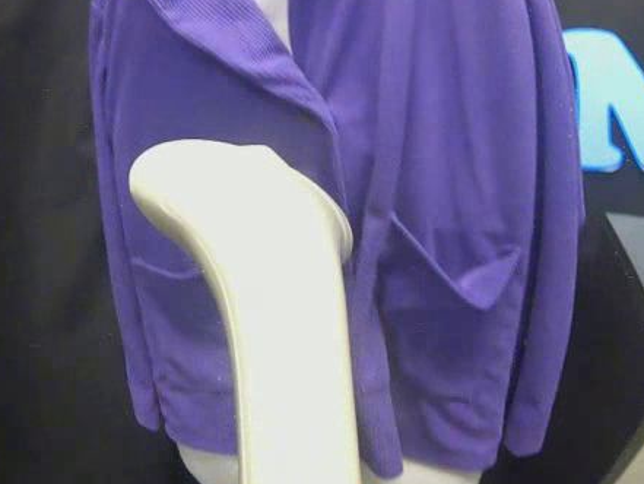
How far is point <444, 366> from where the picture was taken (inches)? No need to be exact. 13 in from the camera.
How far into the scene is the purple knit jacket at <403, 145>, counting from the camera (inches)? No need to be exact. Maybe 11 in.
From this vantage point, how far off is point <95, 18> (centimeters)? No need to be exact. Roughly 34 cm from the viewpoint.
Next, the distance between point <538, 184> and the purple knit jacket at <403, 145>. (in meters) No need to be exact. That's roughly 0.10 m.
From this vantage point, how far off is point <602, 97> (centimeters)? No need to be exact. Around 71 cm.
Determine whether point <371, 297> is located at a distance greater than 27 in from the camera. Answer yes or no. no
